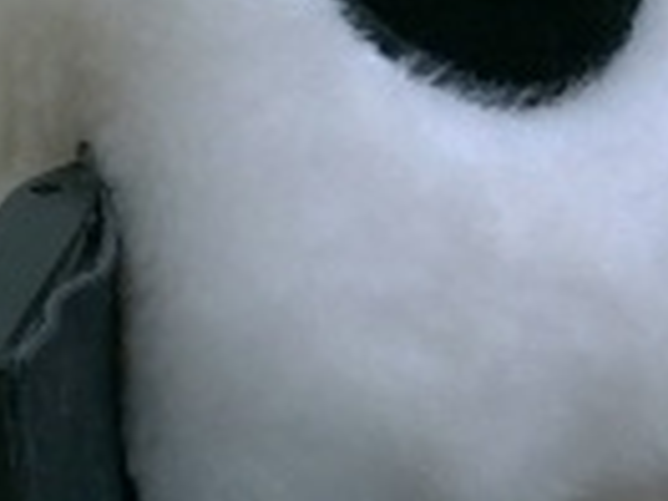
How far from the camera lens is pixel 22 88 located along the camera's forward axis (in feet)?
0.302

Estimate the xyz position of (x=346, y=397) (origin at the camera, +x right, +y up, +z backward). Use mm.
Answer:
(1, -10, -76)

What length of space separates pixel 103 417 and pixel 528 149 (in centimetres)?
3.5

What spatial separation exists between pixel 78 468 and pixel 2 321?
0.013 m

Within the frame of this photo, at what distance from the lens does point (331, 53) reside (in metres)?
0.073

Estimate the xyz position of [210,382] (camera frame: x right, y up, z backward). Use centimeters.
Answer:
(-0.9, -0.9, -7.9)

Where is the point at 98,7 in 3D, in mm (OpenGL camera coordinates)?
(-17, 17, -79)

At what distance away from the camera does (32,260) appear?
7.5 cm

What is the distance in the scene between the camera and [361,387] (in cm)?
7.6

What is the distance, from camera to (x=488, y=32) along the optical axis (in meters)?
0.073

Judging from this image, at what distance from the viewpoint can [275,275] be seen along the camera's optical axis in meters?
0.076

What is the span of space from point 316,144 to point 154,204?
1.4cm

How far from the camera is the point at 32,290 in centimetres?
7.2

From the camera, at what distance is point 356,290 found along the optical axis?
74 mm

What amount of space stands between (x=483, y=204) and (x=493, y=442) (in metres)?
0.017

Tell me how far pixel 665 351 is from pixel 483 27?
0.99 inches

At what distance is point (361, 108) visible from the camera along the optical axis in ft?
0.239
